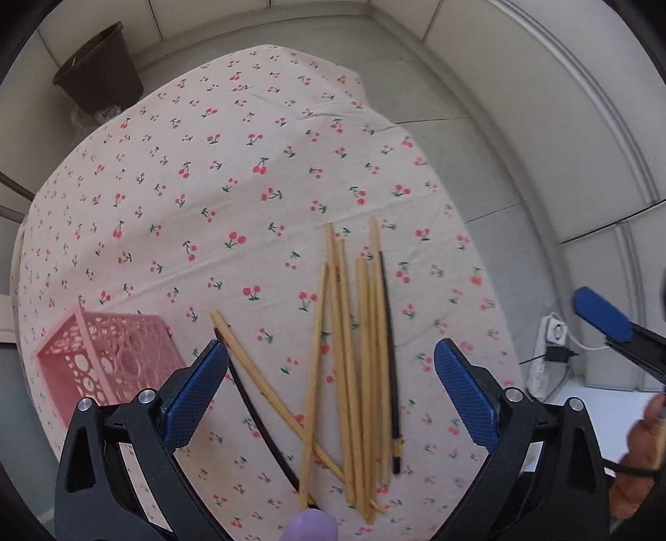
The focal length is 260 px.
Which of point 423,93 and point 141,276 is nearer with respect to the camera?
point 141,276

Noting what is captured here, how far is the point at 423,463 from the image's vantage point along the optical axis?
0.586 ft

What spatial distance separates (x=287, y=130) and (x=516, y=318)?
615mm

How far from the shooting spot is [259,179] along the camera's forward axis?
202 mm

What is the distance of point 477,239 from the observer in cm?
52.2

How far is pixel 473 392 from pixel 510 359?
0.631ft

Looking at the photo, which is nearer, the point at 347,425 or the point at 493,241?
the point at 347,425

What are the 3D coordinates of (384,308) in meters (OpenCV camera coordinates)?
(0.040, 0.029, 0.197)

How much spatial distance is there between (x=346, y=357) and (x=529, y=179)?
25.93 inches

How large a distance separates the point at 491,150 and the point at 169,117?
0.772 metres

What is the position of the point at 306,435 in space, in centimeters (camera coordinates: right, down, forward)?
(-2.1, 12.9, 17.2)

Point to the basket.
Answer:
[104,358]

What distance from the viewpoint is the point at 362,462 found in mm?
172

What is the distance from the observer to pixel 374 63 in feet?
1.983

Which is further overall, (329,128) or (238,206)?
(329,128)

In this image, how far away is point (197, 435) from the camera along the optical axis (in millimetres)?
164

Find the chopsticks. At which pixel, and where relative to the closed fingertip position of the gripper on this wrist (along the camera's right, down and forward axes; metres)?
[358, 366], offset (0.020, 0.039, 0.059)

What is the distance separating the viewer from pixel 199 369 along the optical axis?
0.269ft

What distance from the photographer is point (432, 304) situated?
0.675ft
